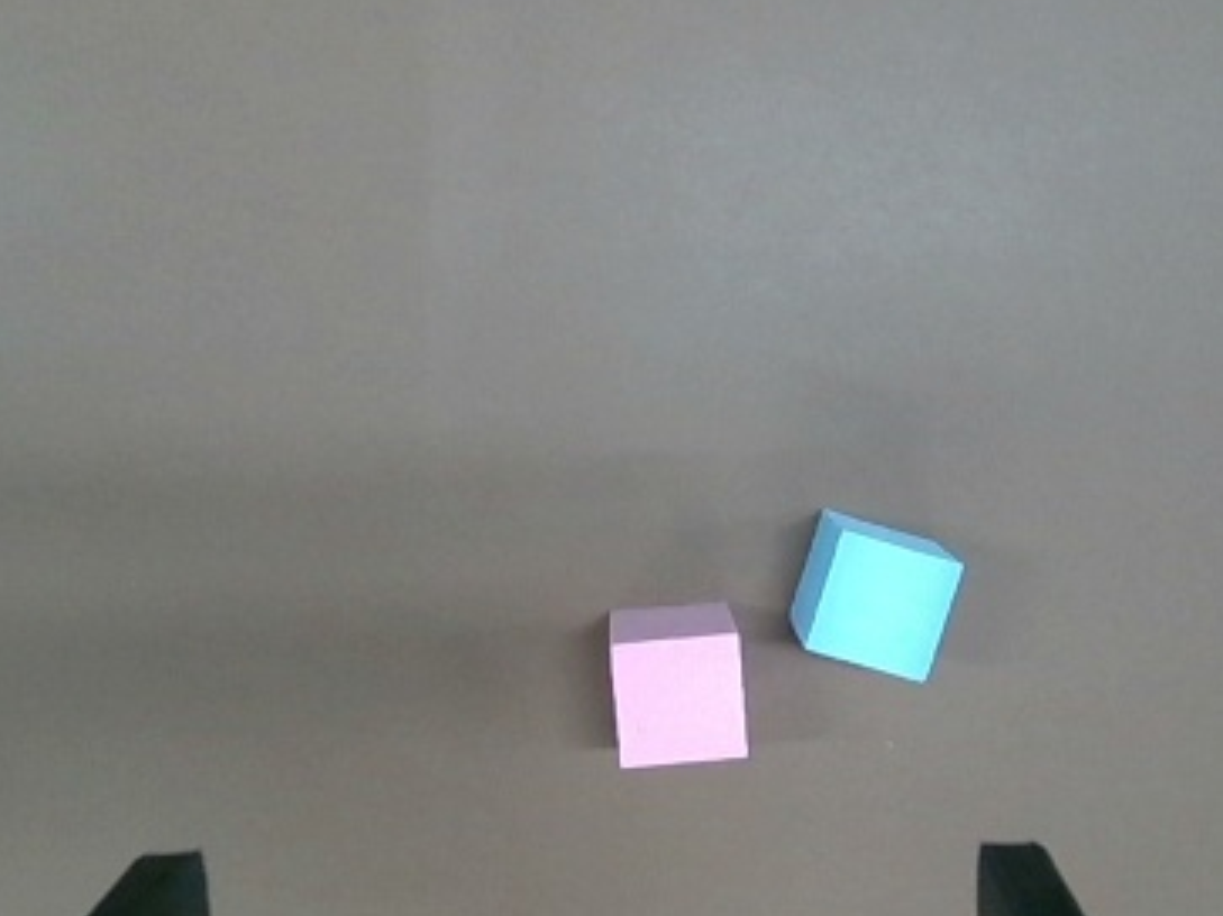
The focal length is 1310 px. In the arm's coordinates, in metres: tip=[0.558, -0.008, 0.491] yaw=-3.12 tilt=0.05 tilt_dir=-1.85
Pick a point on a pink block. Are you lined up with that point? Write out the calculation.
Pink block: at (678, 658)
Spot straight below the gripper: (636, 450)
Error right in the image: about 0.019 m
Error up in the image: about -0.091 m
Image right, in the arm's axes = (cos(yaw), sin(yaw)) = (cos(-3.12), sin(-3.12)) = (-1.000, -0.022)
Image up, in the arm's axes = (-sin(yaw), cos(yaw)) = (0.022, -1.000)
Move = error right * image right + error up * image up = 0.019 * (-1.000, -0.022) + (-0.091) * (0.022, -1.000) = (-0.021, 0.091) m
Goal = tip + move = (0.558, -0.008) + (-0.021, 0.091) = (0.537, 0.083) m
Length of the move = sqrt((-0.021)^2 + 0.091^2) = 0.093 m
Lined up (within 0.02 m)? 0.093 >= 0.02, so no
